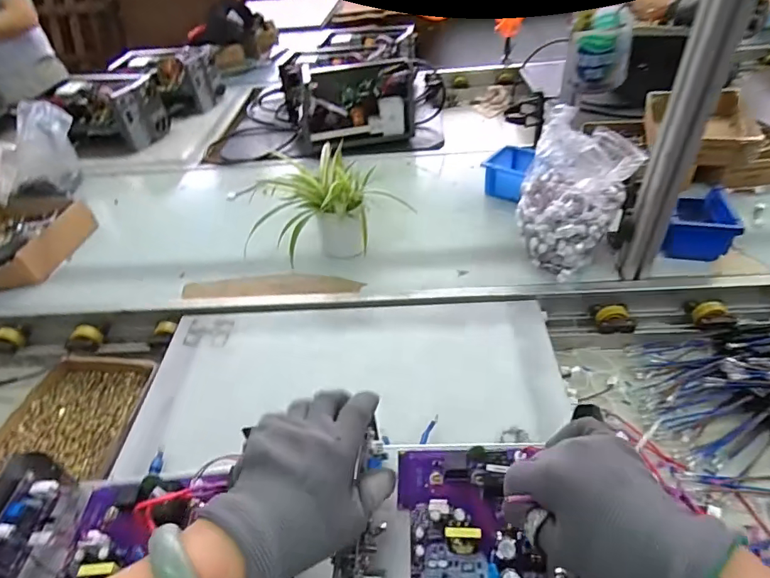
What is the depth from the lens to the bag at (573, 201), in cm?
75.6
